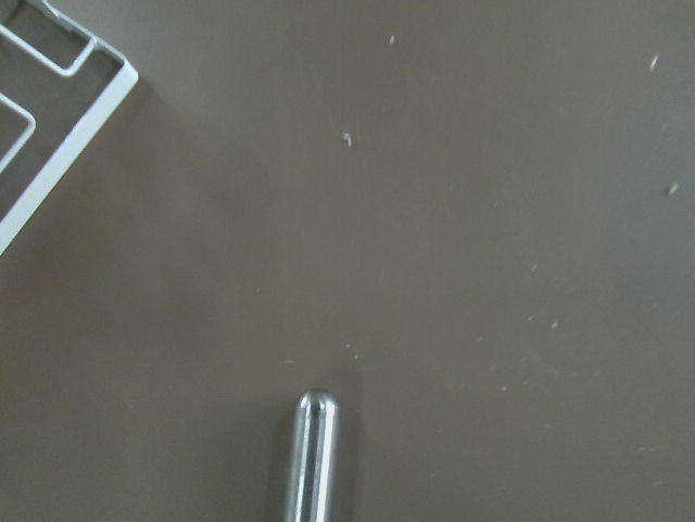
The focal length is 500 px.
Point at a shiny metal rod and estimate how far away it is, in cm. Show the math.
Location: (307, 502)
Edge pixels: (291, 454), (334, 458)
Apparent size = √((334 − 291)² + (458 − 454)²) = 43 px
Actual size ≈ 2.2 cm
Depth = focal length × actual size ÷ apparent size = 500 × 2.2 ÷ 43 = 25.6 cm
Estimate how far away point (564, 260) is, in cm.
26.2
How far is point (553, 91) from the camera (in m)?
0.277
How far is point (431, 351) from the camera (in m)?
0.258
